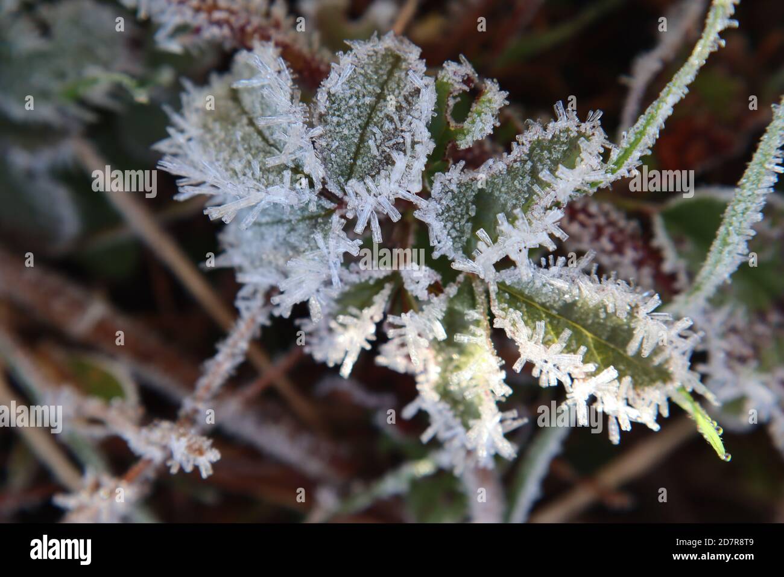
**Find which of the spot at pixel (345,440) and the green leaf at (598,344) lies farther from the camera. Reply in plain English.**
Between the spot at pixel (345,440) and the green leaf at (598,344), the greater distance from the camera belongs to the spot at pixel (345,440).

**For the spot at pixel (686,214) and the spot at pixel (385,188), how much farther from the camera is the first in centimetres? A rough figure will do. Reply in plain English.**
Relative to the spot at pixel (385,188), the spot at pixel (686,214) is further back by 2 centimetres.

**I want to know how far the spot at pixel (432,390) is from the camera. (in centimetres) A rough figure will do. Reply in plain English.**
The distance from the camera to the spot at pixel (432,390) is 11 centimetres.

**How far is the green leaf at (598,344) from the spot at pixel (385,188) in centimetres? A rough figure will do. Reply in plain English.**
Going straight from the green leaf at (598,344) to the spot at pixel (385,188) covers 3 centimetres.

**Tell me how far it is between the spot at pixel (686,214) and the spot at pixel (345,440). (in centimetres) A rough figure will do. Reply in plain English.**
The segment joining the spot at pixel (686,214) and the spot at pixel (345,440) has a length of 6 centimetres.

